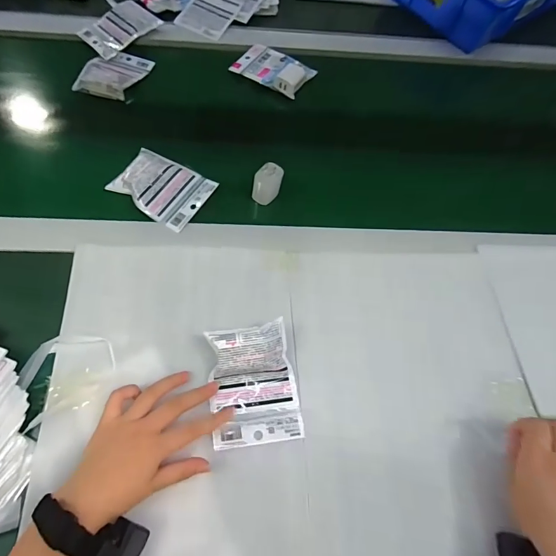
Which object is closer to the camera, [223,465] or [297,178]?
[223,465]

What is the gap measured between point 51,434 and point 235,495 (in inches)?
7.77

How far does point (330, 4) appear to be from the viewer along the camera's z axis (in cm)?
80.3

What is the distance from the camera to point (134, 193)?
0.514m

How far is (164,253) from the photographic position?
49.1 cm

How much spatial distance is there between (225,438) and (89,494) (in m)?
0.136

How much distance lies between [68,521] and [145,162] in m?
0.434

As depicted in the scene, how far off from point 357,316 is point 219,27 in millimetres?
606

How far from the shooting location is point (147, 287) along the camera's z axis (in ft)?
1.546

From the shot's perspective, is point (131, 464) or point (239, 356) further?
point (239, 356)

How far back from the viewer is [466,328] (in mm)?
502

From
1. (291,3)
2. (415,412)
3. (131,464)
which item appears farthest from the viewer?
(291,3)

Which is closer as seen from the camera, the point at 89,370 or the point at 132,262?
the point at 89,370

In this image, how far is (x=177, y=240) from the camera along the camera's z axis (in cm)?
50.0

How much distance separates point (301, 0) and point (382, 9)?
180mm

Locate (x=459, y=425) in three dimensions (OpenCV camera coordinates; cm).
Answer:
(19.7, 16.1, 44.7)

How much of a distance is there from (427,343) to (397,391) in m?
0.076

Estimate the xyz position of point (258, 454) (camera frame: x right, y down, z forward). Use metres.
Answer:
(-0.023, 0.185, 0.407)

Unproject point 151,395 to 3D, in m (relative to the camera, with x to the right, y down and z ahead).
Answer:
(-0.134, 0.122, 0.390)

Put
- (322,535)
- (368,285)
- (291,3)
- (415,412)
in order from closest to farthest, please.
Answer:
1. (322,535)
2. (415,412)
3. (368,285)
4. (291,3)

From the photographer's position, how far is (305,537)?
38.5cm

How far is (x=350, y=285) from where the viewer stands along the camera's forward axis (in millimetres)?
506

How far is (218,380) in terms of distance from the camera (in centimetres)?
42.6
